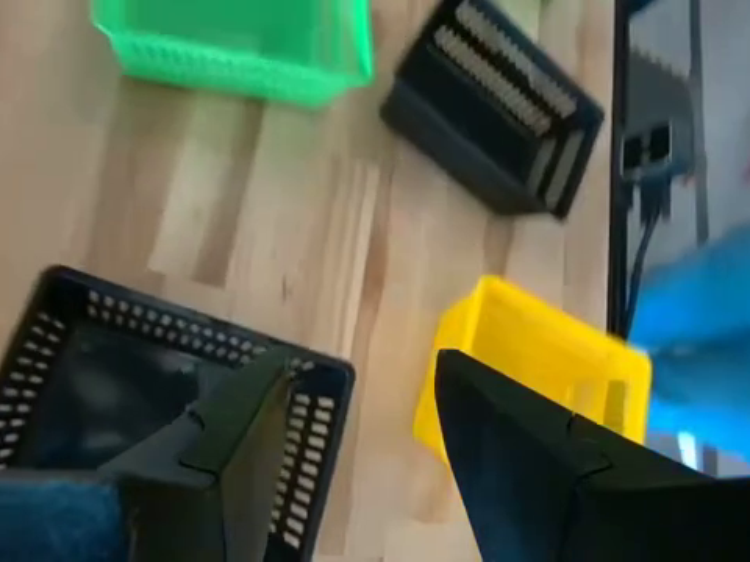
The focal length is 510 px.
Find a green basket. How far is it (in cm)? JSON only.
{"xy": [219, 32], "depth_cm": 32.5}
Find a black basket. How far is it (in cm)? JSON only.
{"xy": [486, 106], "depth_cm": 40.8}
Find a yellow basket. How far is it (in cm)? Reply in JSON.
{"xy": [577, 366], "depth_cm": 35.2}
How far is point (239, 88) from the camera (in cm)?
30.6
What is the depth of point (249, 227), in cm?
31.2
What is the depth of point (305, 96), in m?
0.315
